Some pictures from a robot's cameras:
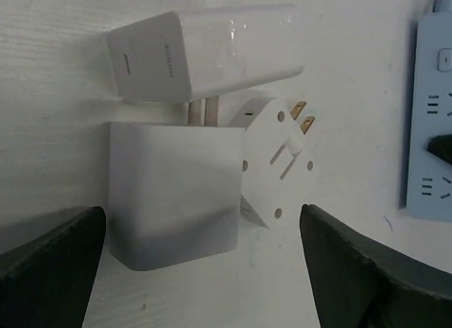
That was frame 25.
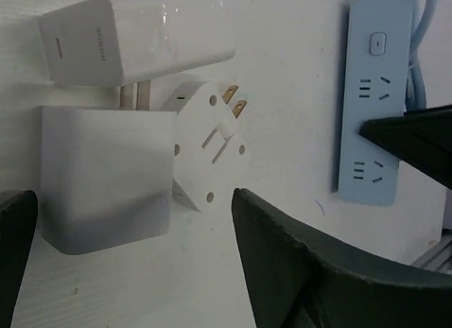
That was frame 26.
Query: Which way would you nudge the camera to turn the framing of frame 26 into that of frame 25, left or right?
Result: left
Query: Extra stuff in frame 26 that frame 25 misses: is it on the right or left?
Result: right
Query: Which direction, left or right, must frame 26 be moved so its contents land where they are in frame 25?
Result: right
